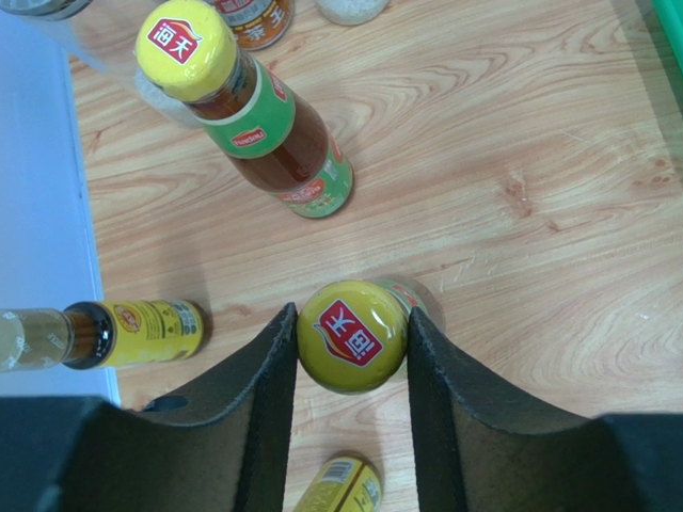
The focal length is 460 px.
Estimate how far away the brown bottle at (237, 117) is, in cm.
19.3
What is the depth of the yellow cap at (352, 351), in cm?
13.1
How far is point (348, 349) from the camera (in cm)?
12.8
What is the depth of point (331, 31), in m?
0.351
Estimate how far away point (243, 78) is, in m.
0.174
